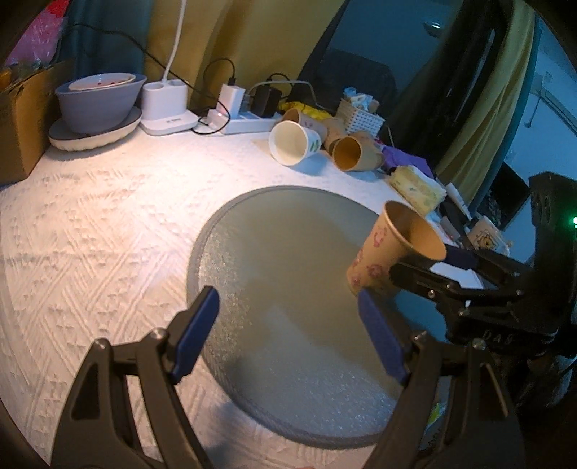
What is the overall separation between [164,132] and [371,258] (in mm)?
375

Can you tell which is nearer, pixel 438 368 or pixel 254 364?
pixel 438 368

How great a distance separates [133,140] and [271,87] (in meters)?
0.299

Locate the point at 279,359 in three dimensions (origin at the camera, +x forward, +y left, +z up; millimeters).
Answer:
(147, 5, -95)

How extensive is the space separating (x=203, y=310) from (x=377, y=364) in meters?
0.168

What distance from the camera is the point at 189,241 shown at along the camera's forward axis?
0.195m

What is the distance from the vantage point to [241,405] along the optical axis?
0.371 ft

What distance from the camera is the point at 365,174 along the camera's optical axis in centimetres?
47.0

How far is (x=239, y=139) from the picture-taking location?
15.59 inches

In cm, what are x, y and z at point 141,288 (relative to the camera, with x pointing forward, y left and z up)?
(14.5, 11.4, -4.3)

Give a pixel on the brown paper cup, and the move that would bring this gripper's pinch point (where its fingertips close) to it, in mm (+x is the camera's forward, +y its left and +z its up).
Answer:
[389,249], offset (34, -84, 22)

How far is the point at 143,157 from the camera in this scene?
256 millimetres

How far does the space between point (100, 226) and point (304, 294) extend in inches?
8.38

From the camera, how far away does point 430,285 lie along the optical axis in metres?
0.120

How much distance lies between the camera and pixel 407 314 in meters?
0.225

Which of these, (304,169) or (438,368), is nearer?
(438,368)

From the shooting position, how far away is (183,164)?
0.913 feet

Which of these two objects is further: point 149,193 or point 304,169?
point 304,169

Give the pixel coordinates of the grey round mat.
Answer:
[274,289]
